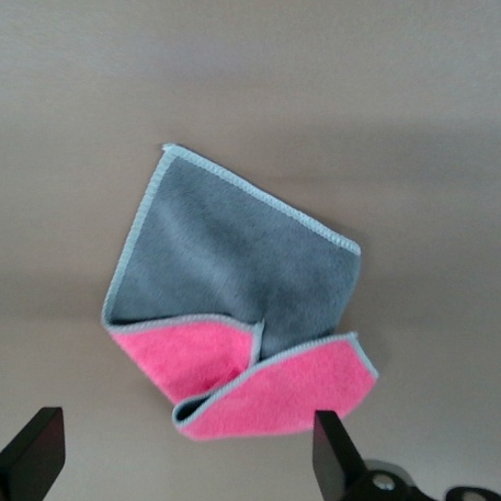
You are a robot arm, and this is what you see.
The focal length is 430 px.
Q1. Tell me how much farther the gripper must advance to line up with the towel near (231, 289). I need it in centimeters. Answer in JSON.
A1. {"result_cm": 11.6}

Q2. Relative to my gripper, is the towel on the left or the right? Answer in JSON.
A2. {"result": "right"}

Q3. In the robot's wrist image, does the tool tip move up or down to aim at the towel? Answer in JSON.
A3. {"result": "up"}

